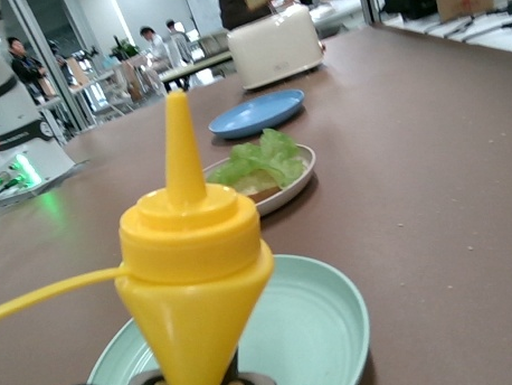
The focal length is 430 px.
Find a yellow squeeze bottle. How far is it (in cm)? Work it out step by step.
Location: (197, 265)
Opposite edges: (123, 255), (255, 302)
Apparent size = √((255 − 123)² + (302 − 255)²) = 140 px
Actual size ≈ 3.7 cm
Depth = focal length × actual size / apparent size = 430 × 3.7 / 140 = 11.4 cm
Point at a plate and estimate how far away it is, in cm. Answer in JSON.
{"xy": [306, 335], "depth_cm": 29.6}
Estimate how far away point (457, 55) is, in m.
0.81
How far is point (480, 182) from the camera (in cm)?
40.1
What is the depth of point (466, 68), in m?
0.72
